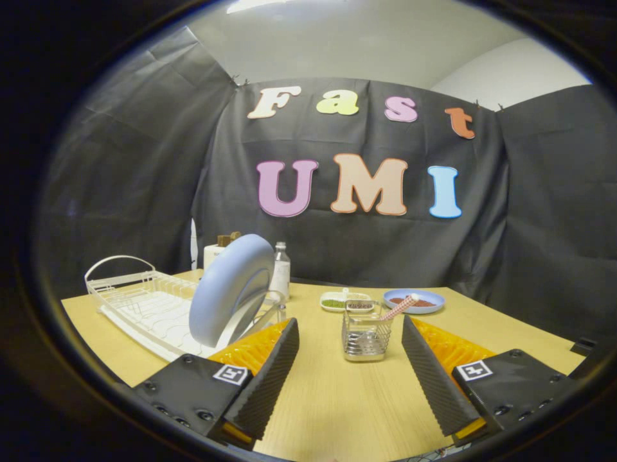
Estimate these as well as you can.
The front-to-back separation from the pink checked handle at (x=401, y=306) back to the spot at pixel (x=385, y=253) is 68 cm.
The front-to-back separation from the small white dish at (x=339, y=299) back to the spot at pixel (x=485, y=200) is 18 cm.
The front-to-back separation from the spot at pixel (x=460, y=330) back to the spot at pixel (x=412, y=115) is 55 cm.
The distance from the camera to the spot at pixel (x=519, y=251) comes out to 64 cm.
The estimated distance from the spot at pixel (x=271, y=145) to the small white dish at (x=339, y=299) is 88 cm.
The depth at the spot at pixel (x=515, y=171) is 68 cm.
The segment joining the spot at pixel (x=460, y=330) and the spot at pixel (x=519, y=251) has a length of 77 cm.
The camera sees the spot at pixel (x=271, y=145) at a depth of 99 cm.
